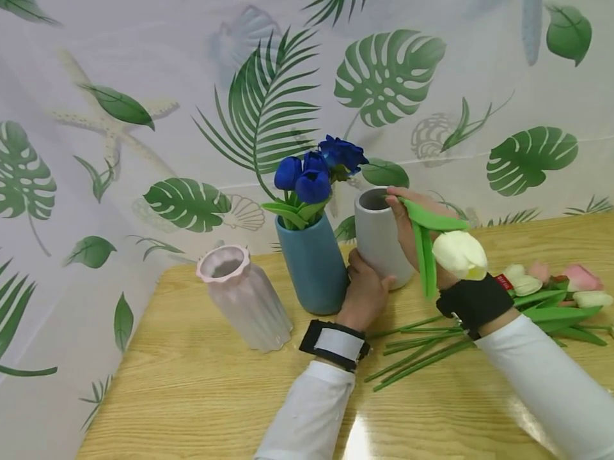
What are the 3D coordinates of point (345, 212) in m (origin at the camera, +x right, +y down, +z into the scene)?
(0.072, -0.037, 0.616)

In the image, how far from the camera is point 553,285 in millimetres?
491

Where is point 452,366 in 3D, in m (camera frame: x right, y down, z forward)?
(0.206, 0.215, 0.456)

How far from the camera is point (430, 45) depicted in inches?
15.82

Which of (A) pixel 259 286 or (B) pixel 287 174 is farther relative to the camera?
(A) pixel 259 286

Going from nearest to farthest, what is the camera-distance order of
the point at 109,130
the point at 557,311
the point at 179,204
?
the point at 557,311
the point at 109,130
the point at 179,204

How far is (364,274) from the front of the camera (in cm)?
50.4

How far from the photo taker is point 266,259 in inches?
28.47

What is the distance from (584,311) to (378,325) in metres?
0.28

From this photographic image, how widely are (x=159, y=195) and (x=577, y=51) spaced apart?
2.169 feet

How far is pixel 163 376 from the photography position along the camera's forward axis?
1.839 feet

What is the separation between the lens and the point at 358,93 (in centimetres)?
45.3

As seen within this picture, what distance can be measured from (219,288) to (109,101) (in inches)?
12.65

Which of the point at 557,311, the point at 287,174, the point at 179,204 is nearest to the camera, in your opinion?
the point at 287,174

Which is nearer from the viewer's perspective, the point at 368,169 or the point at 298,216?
the point at 298,216

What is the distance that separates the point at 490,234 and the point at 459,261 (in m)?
0.50

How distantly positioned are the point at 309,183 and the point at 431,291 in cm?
15.2

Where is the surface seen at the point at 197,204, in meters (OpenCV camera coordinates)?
(-0.195, -0.052, 0.613)

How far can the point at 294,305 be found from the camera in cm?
61.3

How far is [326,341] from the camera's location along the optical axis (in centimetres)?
43.9

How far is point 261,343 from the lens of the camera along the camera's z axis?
0.52m

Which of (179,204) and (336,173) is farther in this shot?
(179,204)

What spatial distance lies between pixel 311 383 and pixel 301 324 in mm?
170
